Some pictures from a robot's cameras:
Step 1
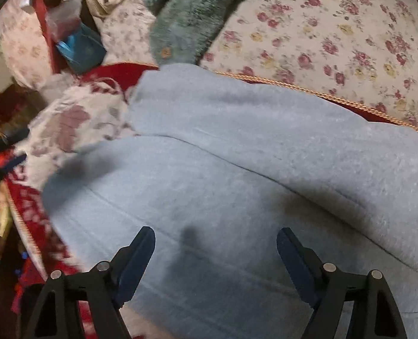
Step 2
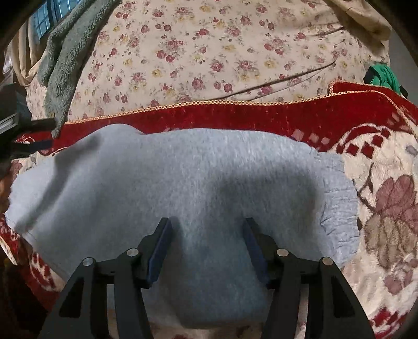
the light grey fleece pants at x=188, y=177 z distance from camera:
5.9 in
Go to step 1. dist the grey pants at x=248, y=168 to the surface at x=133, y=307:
6.1 in
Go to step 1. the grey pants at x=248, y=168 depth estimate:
6.6 in
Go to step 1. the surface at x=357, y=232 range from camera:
4.1 in
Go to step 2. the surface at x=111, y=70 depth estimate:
12.2 in
